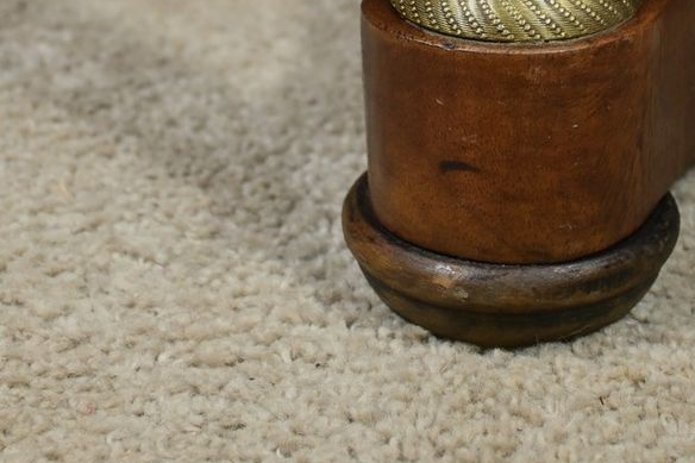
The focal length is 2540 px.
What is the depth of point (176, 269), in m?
0.77
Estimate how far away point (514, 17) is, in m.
0.72
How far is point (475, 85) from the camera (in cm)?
71.7
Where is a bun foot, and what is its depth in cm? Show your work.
Location: (507, 286)
Edges: (363, 273), (649, 286)
Size in the image = √((649 - 363)² + (286 - 273)²) = 286 px
Physical size ≈ 8.2 cm
Depth = focal length · physical size / size in the image = 2540 · 8.2 / 286 = 72.8 cm
